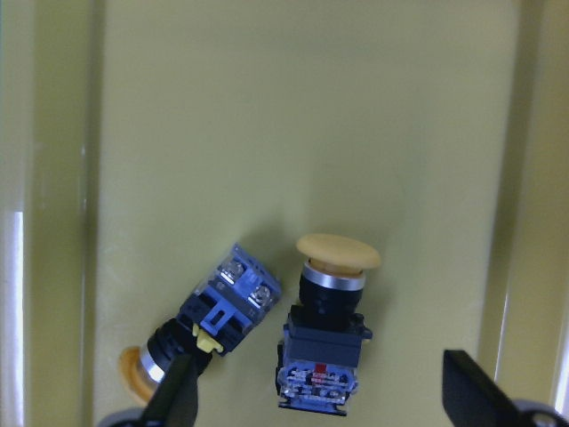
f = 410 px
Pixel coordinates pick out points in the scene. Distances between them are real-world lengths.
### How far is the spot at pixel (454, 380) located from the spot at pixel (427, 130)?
approximately 118 mm

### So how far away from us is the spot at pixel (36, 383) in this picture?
approximately 188 mm

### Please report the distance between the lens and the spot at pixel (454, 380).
approximately 132 mm

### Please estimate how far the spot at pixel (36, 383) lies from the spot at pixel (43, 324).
approximately 28 mm

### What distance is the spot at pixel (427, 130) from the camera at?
approximately 201 mm

